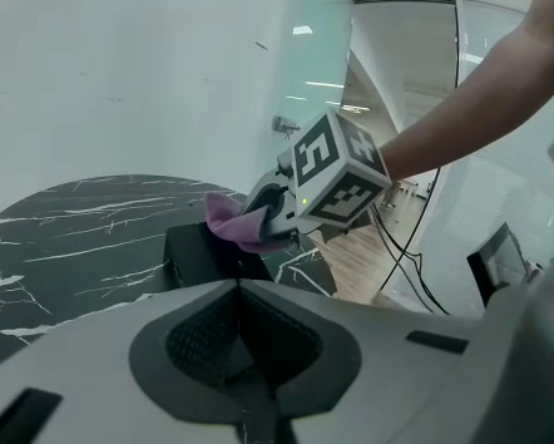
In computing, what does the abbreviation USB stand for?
Universal Serial Bus
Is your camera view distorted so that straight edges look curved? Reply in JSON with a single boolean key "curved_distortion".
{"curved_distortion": true}
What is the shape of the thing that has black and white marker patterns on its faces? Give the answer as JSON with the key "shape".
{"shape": "cube"}
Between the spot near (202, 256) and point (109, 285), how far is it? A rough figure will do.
0.16 metres
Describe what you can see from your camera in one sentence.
A person's arm reaches in from the right behind a gripper device with a patterned marker cube, which is holding a purple cloth over a black box on a dark, white-veined table, with my own gripper's dark fingers in the foreground.
